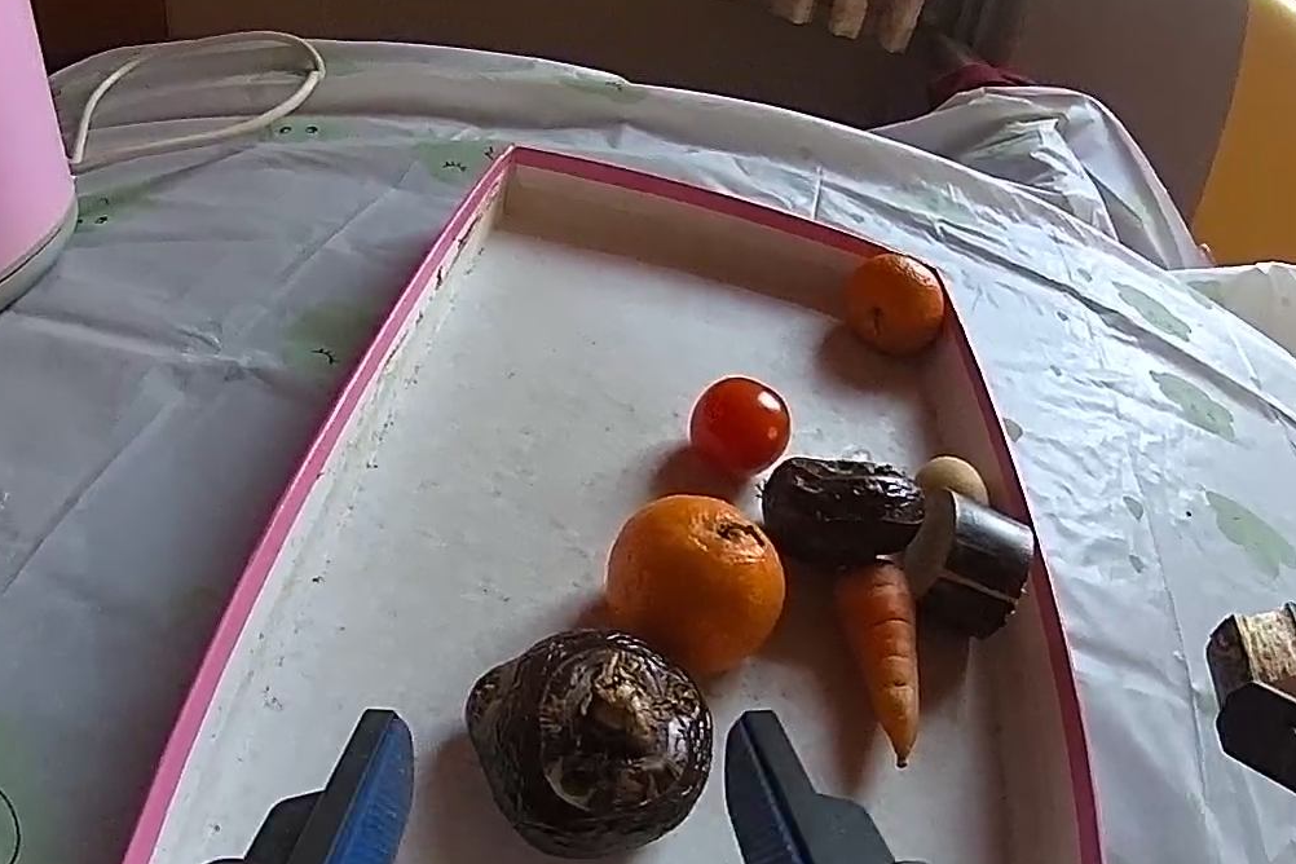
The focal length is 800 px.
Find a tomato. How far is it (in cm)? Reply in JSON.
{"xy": [741, 422], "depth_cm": 21.7}
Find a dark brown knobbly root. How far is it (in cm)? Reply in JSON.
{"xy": [594, 758], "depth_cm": 14.1}
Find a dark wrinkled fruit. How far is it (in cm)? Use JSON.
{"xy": [842, 508], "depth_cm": 19.0}
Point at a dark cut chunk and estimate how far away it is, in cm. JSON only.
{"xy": [972, 564], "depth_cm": 18.2}
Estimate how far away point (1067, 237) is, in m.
0.43
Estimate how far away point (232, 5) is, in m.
1.23
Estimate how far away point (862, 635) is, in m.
0.19
